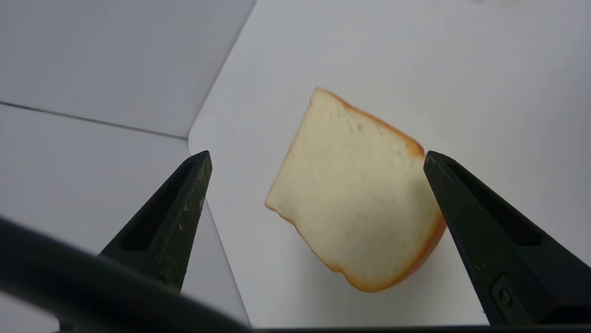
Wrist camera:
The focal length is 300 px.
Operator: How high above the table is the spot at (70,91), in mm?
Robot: about 194 mm
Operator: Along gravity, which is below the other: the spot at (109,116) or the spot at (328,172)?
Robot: the spot at (328,172)
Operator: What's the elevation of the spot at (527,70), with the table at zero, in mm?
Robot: about 0 mm
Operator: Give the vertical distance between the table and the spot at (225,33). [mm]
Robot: about 20 mm
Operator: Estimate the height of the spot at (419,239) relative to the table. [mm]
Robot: about 80 mm
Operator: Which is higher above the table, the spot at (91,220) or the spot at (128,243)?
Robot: the spot at (128,243)
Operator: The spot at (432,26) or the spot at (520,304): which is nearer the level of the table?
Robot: the spot at (432,26)
